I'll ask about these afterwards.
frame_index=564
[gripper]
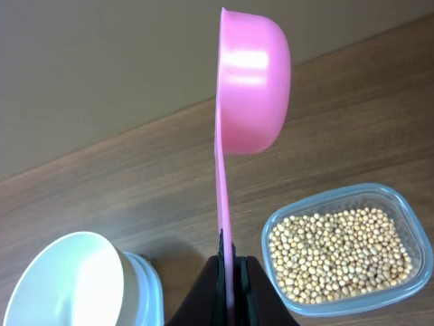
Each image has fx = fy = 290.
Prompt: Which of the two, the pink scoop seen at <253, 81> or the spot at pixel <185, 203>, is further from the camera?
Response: spot at pixel <185, 203>

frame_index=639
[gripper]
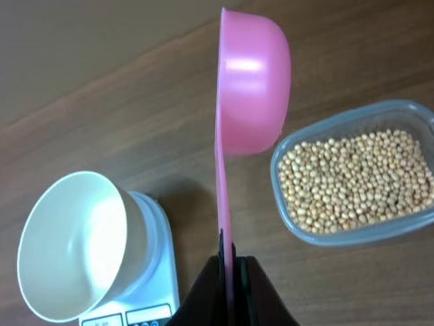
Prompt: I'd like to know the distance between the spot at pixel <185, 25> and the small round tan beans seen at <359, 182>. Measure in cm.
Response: 39.3

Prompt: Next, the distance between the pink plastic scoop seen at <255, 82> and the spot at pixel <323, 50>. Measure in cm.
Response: 33.8

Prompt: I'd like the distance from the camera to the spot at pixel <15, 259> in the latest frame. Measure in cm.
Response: 52.6

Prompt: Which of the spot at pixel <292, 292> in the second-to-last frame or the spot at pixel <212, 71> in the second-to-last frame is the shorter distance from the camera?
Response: spot at pixel <292, 292> in the second-to-last frame

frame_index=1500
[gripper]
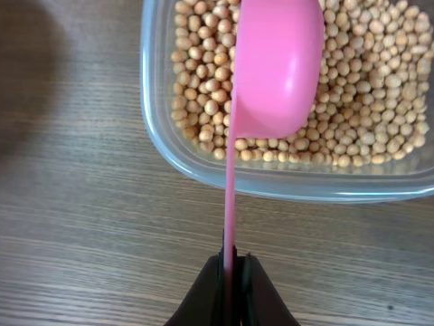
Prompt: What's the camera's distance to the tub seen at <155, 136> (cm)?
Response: 13.5

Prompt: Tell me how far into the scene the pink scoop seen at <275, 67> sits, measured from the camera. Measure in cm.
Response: 11.0

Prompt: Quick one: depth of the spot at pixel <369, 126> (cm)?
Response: 15.5

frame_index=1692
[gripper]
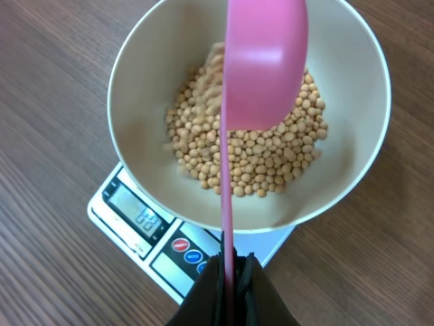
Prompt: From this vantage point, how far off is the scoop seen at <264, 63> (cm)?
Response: 10.7

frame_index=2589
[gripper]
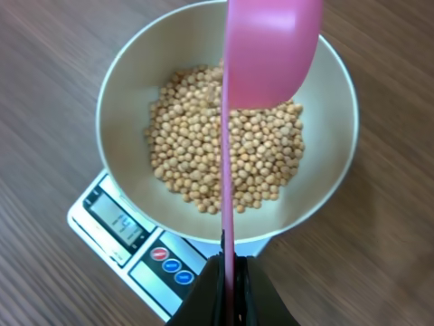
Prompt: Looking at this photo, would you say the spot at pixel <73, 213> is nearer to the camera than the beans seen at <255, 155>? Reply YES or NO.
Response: NO

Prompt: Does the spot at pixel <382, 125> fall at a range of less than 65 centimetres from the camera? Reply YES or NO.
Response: YES

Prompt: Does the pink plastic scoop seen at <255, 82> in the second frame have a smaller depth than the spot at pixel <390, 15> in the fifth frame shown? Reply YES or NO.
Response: YES

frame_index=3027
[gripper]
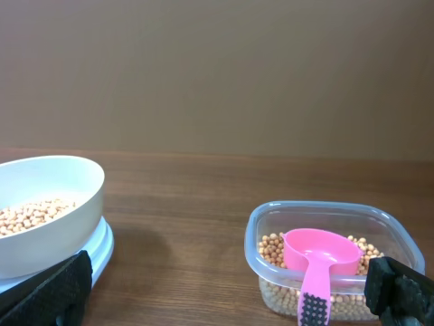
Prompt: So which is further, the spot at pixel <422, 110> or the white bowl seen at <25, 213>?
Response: spot at pixel <422, 110>

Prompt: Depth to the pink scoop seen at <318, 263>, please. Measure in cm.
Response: 24.7

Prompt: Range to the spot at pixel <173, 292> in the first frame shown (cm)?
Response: 41.1

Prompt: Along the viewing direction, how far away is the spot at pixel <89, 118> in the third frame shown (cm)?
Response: 21.7

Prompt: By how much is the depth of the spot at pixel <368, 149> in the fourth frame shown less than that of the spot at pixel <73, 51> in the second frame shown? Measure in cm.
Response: 35.6

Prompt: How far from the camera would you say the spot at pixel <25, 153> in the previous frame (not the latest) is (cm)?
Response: 30.3

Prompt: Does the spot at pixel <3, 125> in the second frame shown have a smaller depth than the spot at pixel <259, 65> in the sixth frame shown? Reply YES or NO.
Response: NO

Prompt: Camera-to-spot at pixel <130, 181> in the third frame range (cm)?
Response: 21.8

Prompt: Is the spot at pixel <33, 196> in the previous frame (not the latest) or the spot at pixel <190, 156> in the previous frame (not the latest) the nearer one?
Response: spot at pixel <190, 156> in the previous frame (not the latest)

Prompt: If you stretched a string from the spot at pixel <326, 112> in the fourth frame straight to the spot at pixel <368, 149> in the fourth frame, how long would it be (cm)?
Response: 6.6

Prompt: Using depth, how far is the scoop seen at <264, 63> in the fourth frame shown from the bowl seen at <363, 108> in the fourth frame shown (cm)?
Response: 10.4

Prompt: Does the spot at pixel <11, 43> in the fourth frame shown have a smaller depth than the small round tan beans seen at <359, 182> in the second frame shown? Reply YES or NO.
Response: NO

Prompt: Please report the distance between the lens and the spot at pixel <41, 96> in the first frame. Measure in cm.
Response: 51.5

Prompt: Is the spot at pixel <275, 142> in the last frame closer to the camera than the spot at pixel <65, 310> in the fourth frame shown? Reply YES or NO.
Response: NO

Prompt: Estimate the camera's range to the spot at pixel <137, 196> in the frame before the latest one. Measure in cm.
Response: 19.1

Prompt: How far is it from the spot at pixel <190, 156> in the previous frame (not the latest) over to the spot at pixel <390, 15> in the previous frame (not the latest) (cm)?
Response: 27.8

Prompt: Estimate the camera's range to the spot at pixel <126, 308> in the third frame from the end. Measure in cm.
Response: 25.7

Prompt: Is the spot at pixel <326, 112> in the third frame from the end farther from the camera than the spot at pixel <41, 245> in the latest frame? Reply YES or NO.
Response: NO

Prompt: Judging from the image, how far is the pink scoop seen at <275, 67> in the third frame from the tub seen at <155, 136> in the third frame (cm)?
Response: 6.1

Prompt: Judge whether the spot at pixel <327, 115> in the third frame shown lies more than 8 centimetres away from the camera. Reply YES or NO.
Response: YES

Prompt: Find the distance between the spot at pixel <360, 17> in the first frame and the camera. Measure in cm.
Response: 46.9

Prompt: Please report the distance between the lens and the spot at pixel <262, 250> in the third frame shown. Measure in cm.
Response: 20.9

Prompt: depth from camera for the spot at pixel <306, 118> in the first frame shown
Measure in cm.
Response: 47.0

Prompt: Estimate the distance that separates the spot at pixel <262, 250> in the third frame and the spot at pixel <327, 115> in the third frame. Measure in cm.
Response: 10.6

